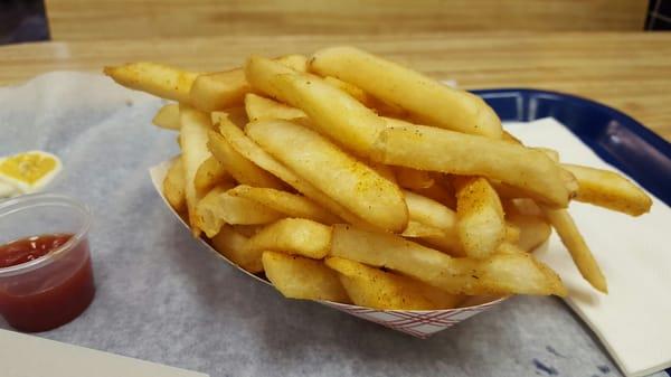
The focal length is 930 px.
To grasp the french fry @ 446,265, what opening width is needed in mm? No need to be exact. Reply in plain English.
The breadth of the french fry @ 446,265 is about 11 millimeters.

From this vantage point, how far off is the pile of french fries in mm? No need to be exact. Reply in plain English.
The estimated depth of the pile of french fries from the camera is 308 millimeters.

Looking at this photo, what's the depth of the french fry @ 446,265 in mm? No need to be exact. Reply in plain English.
From the viewpoint of this photo, the french fry @ 446,265 is 311 millimeters away.

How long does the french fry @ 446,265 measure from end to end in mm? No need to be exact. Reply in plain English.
The physical length of the french fry @ 446,265 comes to roughly 80 millimeters.

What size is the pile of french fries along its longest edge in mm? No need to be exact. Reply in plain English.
Measured along its longest side, the pile of french fries is about 193 millimeters.

